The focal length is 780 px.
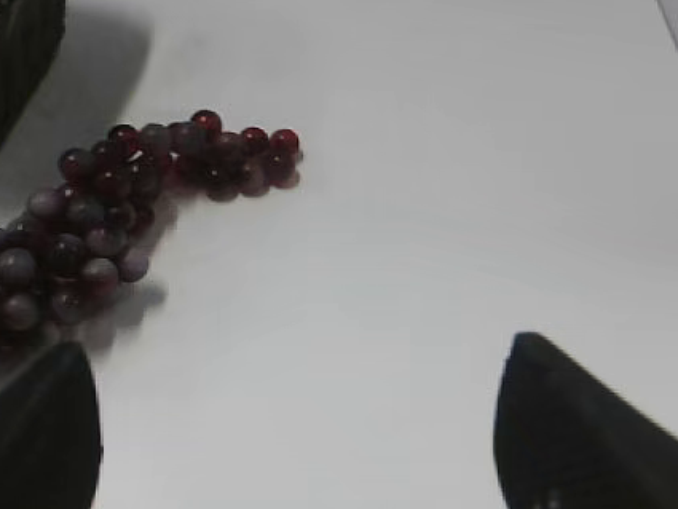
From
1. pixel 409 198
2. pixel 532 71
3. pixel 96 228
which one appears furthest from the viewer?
pixel 532 71

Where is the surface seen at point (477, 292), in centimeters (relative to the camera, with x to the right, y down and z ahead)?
(7.6, 2.1, 43.1)

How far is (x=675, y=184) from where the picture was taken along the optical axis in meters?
0.492

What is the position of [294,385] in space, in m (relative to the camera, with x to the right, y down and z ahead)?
(-0.022, 0.065, 0.389)

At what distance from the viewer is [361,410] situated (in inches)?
15.10

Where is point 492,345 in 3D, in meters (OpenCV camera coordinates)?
(0.080, 0.047, 0.412)

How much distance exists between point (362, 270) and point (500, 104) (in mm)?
170

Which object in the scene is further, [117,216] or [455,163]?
[455,163]

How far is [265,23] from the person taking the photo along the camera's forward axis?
1.829 ft

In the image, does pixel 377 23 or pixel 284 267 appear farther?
pixel 377 23

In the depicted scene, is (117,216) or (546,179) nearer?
(117,216)

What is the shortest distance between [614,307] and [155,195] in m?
0.261

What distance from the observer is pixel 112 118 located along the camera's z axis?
489 millimetres

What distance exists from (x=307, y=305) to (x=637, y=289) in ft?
0.603

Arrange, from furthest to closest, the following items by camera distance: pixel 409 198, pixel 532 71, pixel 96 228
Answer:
pixel 532 71
pixel 409 198
pixel 96 228

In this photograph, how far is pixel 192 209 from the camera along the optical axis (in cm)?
45.0

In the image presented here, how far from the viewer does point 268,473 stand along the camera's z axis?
361 mm

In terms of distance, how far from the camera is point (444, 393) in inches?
15.45

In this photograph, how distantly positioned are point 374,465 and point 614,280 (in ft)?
0.585

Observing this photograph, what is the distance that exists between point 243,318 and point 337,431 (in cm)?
7.9

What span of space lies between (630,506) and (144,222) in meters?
0.372

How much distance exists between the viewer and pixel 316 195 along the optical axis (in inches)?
18.26

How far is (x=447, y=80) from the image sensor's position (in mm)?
535
